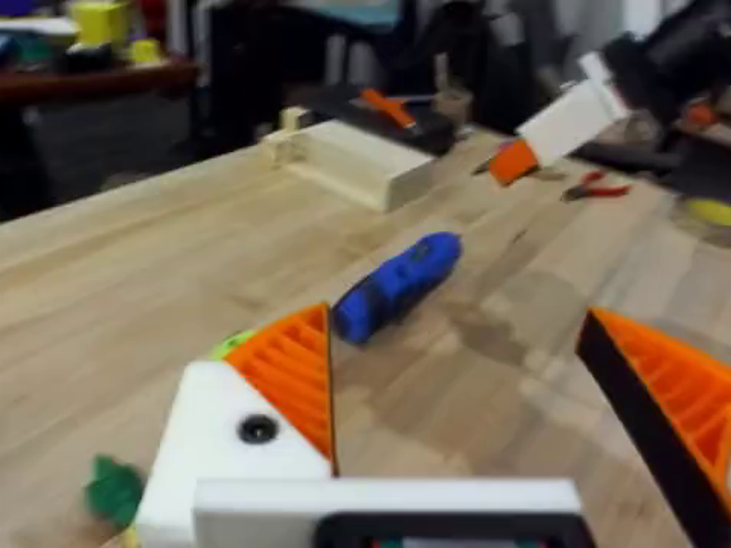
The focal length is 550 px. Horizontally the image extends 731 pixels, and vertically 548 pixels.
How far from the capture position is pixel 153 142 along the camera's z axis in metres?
2.87

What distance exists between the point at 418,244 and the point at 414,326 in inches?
3.77

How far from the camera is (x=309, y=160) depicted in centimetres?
78.5

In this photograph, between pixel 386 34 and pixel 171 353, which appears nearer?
pixel 171 353

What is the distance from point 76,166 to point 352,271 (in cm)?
239.6

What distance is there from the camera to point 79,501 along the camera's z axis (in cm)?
34.7

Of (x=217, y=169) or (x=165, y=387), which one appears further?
(x=217, y=169)

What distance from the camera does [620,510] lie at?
405 millimetres

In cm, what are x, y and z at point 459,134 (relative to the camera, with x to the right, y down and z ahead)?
(16.1, -24.1, 97.7)

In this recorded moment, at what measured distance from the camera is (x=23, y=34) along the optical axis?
1.47 m

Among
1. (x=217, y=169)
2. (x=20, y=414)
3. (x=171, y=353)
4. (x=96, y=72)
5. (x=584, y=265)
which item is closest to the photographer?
(x=20, y=414)

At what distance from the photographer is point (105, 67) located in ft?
4.65

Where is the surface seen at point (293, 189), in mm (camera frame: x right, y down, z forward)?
(-99, -115, 753)

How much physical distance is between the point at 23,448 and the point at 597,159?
47.51 inches

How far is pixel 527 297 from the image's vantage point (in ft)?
2.00

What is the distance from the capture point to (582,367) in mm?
526

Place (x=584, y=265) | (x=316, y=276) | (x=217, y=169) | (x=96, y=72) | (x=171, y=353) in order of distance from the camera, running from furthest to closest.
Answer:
1. (x=96, y=72)
2. (x=217, y=169)
3. (x=584, y=265)
4. (x=316, y=276)
5. (x=171, y=353)

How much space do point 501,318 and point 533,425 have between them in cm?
13.7

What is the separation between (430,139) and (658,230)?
1.113ft

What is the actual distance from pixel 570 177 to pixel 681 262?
24.7 centimetres

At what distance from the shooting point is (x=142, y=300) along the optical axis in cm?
51.8

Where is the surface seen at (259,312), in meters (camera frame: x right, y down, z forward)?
(-0.102, 0.037, 0.527)

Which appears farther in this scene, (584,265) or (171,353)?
(584,265)
